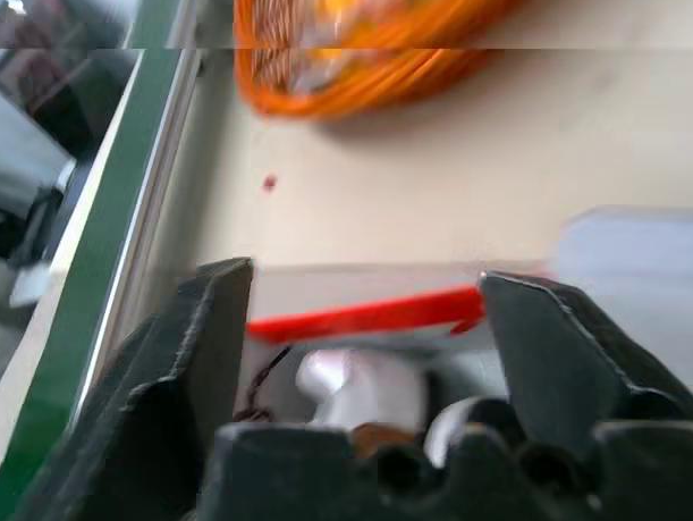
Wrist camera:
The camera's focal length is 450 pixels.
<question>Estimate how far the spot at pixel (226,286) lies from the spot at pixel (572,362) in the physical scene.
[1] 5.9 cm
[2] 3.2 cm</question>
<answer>1</answer>
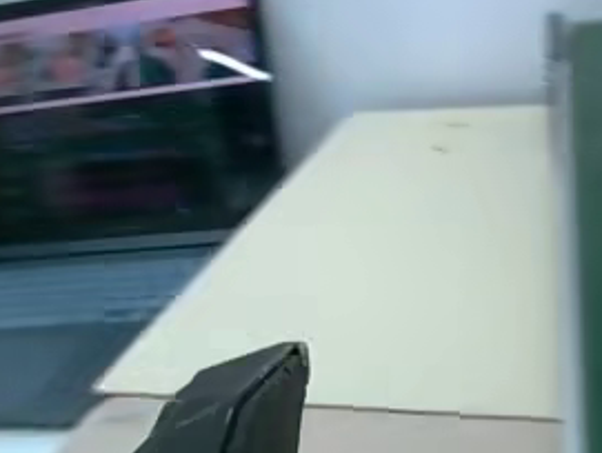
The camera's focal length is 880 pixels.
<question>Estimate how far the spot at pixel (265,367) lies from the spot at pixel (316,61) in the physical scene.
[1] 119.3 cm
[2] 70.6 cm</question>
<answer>2</answer>
